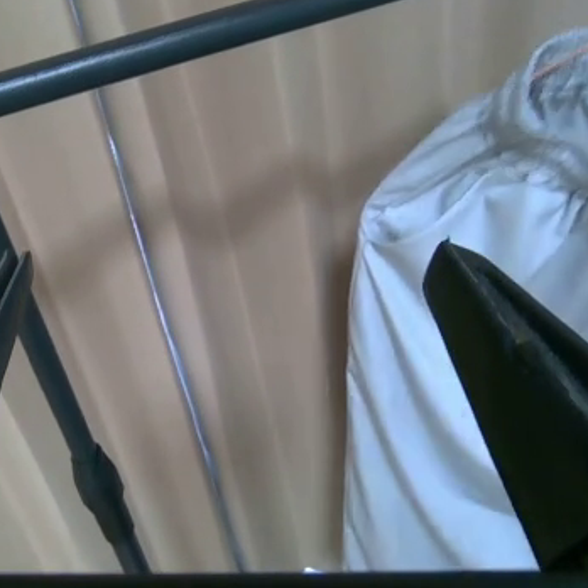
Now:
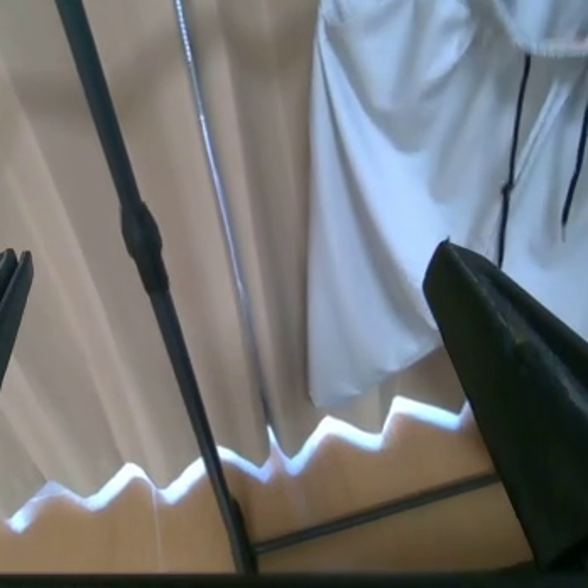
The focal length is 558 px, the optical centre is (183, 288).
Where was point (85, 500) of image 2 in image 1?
out of view
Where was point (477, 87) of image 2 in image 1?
hidden
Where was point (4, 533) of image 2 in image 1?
out of view
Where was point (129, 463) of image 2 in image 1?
out of view
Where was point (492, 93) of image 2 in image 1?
hidden
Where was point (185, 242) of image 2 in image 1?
[138, 413]
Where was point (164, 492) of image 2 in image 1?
out of view
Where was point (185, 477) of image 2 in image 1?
out of view
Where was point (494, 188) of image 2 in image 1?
hidden
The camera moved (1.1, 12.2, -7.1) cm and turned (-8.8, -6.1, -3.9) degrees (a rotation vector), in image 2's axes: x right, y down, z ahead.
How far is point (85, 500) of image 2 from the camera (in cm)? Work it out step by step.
Match in image 1: out of view, so can't triangulate
Estimated depth ~ 126.5 cm
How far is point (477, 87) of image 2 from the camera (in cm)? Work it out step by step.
Match in image 1: hidden, so can't triangulate
Estimated depth ~ 48.8 cm
